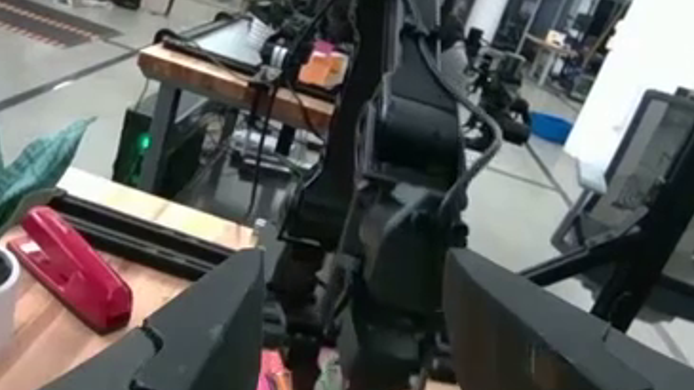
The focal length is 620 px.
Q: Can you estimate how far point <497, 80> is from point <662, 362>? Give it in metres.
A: Straight line: 1.69 metres.
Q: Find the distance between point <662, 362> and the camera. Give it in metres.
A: It's about 0.07 metres away.
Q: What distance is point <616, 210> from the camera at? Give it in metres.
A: Approximately 2.50 metres.
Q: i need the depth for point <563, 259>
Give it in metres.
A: Around 0.72 metres.
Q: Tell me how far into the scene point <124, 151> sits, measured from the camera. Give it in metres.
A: 2.24 metres.
